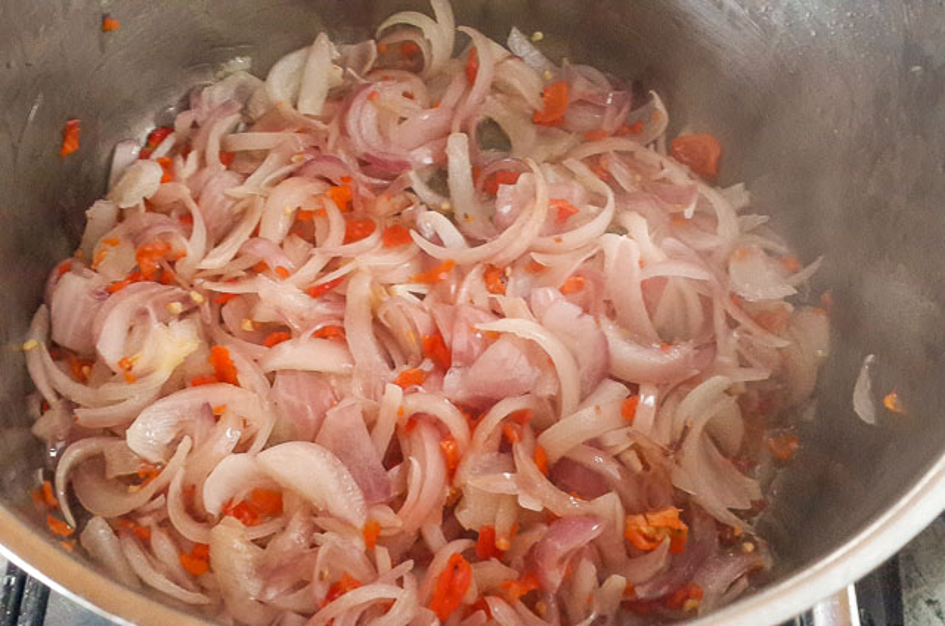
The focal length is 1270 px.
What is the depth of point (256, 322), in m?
0.366
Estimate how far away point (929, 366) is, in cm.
33.5
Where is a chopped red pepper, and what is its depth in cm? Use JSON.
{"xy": [451, 586], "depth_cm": 31.8}
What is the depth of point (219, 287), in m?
0.363
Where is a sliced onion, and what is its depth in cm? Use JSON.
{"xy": [183, 408], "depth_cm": 34.3}
